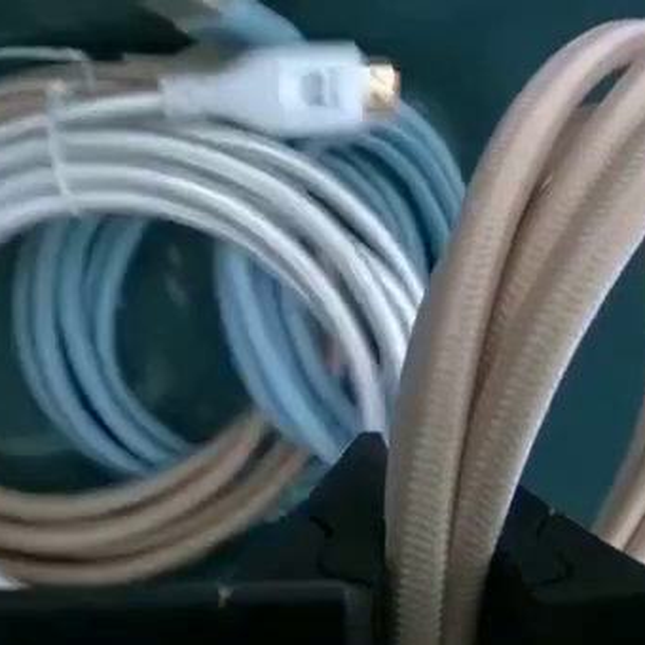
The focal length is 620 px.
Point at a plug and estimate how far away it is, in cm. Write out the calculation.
Pixel: (294, 92)
Edges: (165, 100), (397, 83)
Apparent size = √((397 − 165)² + (100 − 83)²) = 233 px
True size ≈ 5.3 cm
Depth = focal length × true size / apparent size = 620 × 5.3 / 233 = 14.1 cm
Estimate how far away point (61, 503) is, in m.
0.164
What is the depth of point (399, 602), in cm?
6.7
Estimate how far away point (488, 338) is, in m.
0.068
